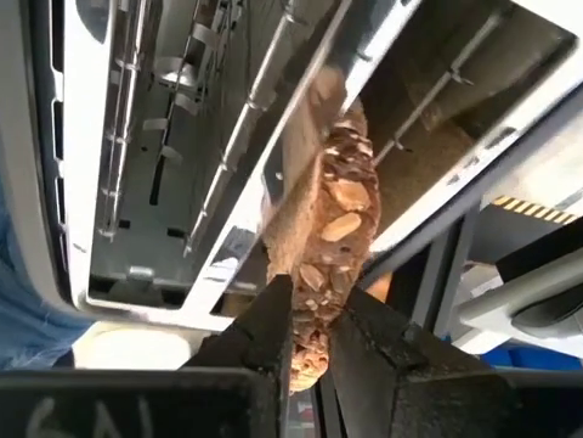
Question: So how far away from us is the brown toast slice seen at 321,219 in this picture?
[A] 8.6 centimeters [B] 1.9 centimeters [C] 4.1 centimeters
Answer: A

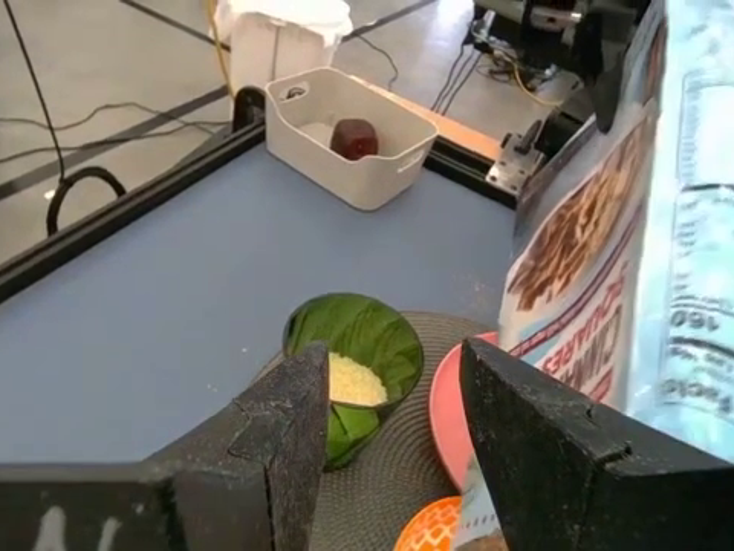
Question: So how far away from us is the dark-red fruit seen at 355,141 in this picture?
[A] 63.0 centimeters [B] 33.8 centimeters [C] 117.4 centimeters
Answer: A

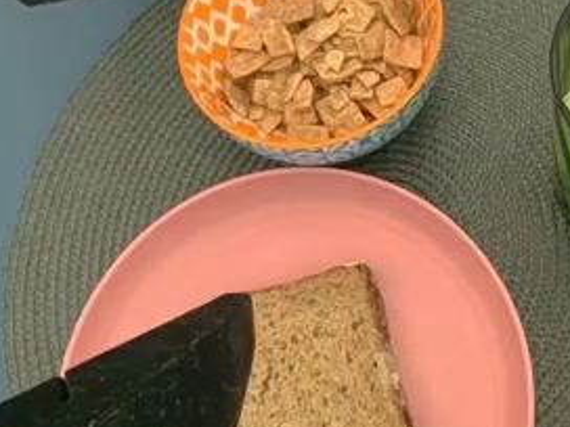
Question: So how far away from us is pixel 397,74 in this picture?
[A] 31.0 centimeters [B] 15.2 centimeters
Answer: A

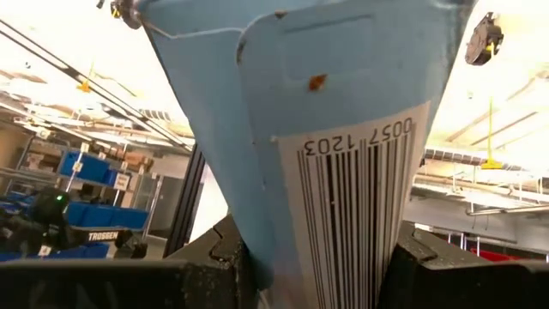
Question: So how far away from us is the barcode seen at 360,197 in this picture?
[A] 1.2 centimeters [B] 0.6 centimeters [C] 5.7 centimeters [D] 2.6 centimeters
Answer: C

